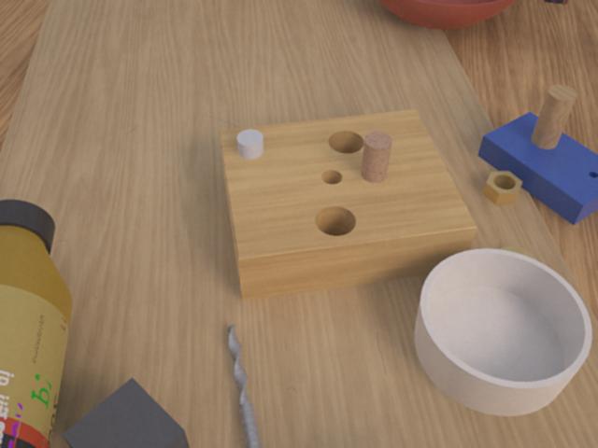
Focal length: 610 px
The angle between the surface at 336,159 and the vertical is 90°.
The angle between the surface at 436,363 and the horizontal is 88°.
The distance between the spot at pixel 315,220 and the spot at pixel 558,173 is 13.1 centimetres.
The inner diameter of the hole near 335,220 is 1.8 centimetres.
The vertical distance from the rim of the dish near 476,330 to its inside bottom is 2.2 centimetres.
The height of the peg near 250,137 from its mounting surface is 0.8 centimetres.
